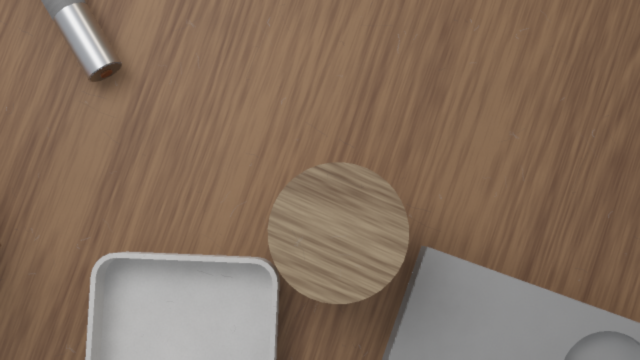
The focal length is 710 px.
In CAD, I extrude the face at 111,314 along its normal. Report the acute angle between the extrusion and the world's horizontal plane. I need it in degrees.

90°

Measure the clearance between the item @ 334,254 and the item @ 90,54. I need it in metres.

0.106 meters

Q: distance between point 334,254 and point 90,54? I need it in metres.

0.156 meters

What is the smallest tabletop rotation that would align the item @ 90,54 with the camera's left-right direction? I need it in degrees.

59°

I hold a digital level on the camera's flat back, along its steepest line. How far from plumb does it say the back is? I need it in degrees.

86°

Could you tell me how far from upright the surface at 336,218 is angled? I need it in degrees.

90°

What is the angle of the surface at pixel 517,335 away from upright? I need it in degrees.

90°

